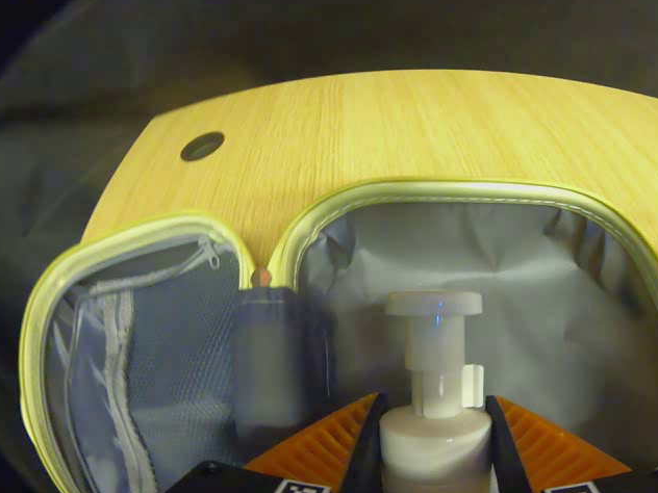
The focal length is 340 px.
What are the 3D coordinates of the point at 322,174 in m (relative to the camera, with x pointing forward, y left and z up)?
(0.317, 0.009, 0.078)

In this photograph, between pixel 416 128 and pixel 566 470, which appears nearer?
pixel 566 470

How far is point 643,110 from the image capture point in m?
0.322

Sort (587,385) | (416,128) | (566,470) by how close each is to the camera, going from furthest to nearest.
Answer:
(416,128) > (587,385) > (566,470)

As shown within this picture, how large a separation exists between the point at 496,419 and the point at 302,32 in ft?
1.538

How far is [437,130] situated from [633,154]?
10.00 inches

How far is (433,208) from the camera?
189mm

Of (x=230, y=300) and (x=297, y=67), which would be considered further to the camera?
(x=297, y=67)

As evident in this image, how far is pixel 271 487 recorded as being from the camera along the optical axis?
0.066 meters

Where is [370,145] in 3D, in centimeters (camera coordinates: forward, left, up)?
(33.1, -3.7, 11.9)

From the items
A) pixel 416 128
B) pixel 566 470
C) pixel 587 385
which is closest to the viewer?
pixel 566 470

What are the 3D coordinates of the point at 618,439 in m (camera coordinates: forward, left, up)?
(0.109, -0.162, -0.136)

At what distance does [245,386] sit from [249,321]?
0.035 metres

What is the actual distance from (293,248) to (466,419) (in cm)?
12.8

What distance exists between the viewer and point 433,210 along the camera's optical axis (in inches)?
7.47

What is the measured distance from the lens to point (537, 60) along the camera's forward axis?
1.170 ft

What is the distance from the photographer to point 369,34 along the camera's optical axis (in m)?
0.351

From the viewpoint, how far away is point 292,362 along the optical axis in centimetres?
14.3

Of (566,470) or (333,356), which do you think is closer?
(566,470)

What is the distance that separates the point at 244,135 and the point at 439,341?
0.373m

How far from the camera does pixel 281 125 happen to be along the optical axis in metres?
0.383

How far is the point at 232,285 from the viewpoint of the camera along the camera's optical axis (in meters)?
0.196

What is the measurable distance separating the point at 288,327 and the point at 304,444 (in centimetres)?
6.5
